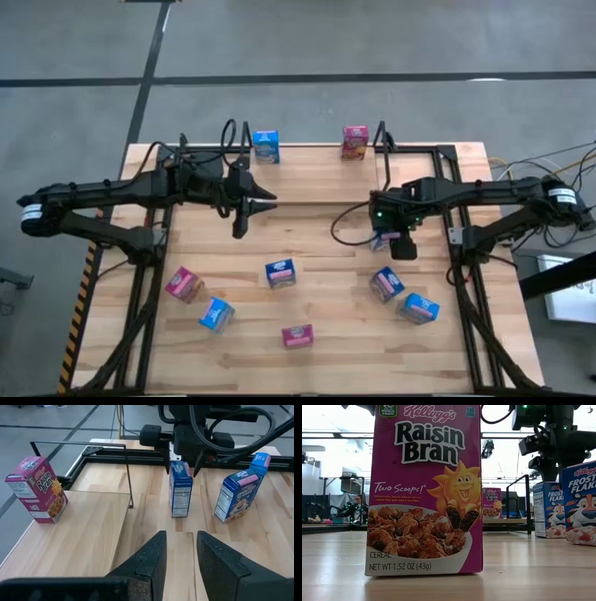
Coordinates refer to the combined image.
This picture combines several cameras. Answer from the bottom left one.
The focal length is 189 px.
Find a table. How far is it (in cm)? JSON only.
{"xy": [180, 545], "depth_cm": 42.5}
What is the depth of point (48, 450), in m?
2.331
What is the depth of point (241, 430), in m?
2.852
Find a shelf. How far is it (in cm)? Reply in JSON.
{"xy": [88, 530], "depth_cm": 39.5}
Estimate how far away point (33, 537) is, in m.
0.380
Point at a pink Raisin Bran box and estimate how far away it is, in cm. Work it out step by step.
Pixel: (37, 489)
Opposite edges: (20, 463), (60, 515)
Span in pixels = sqrt((60 - 20)^2 + (515 - 463)^2) = 66 px
True span ≈ 12.9 cm
Distance from the camera = focal length * true span / span in pixels = 189 * 12.9 / 66 = 36.9 cm
